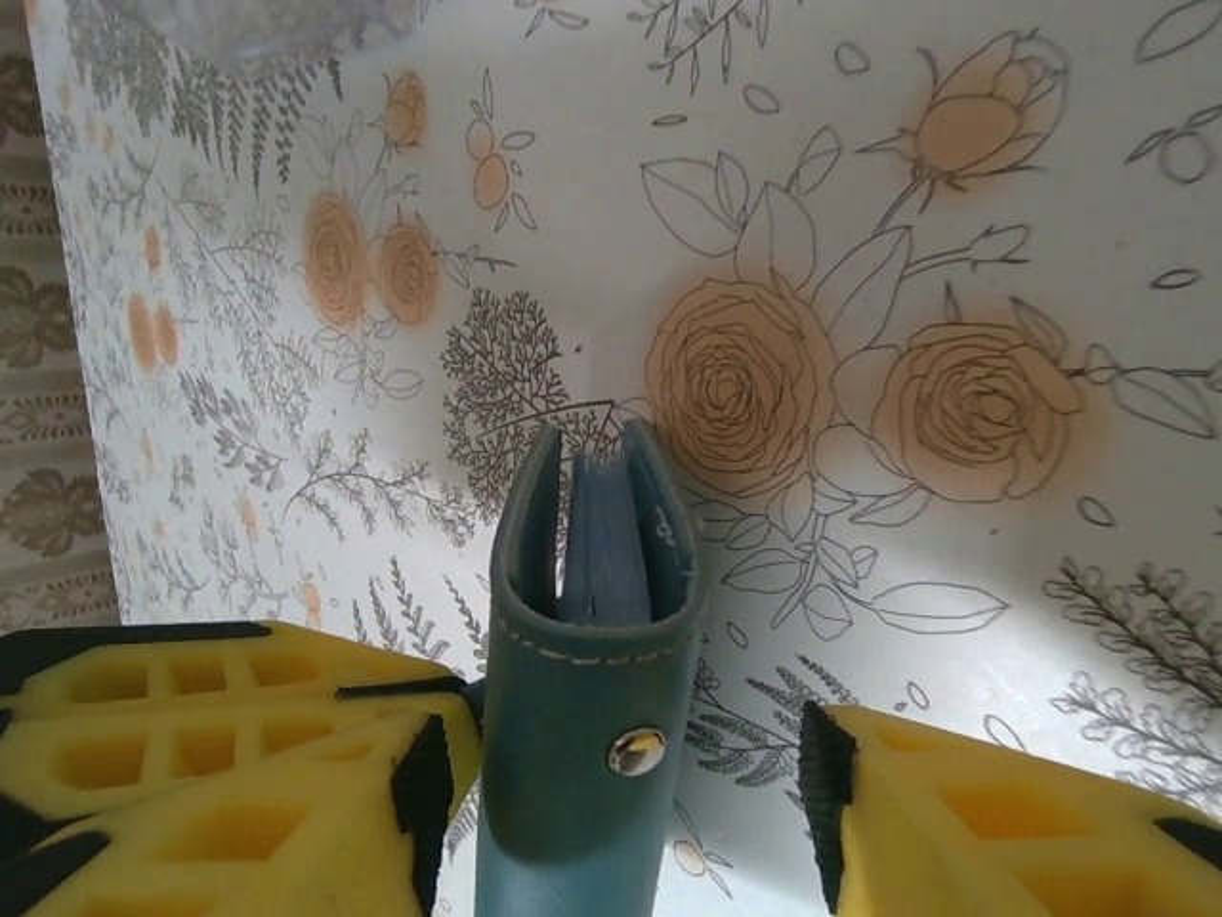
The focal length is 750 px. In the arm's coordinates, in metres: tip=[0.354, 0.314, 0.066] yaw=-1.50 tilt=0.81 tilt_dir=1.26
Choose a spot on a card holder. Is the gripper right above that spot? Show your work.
Card holder: at (587, 698)
Where the gripper would land: (670, 716)
Error right in the picture ≈ -0.006 m
Error up in the picture ≈ 0.004 m
Picture right, in the arm's axes = (cos(yaw), sin(yaw)) = (cos(-1.50), sin(-1.50)) = (0.071, -0.997)
Picture up, in the arm's axes = (-sin(yaw), cos(yaw)) = (0.997, 0.071)
Move = error right * picture right + error up * picture up = -0.006 * (0.071, -0.997) + 0.004 * (0.997, 0.071) = (0.004, 0.006) m
Target = tip + move = (0.354, 0.314) + (0.004, 0.006) = (0.358, 0.320) m
Length of the move = sqrt(0.004^2 + 0.006^2) = 0.007 m
Lined up (within 0.02 m)? 0.007 < 0.02, so yes
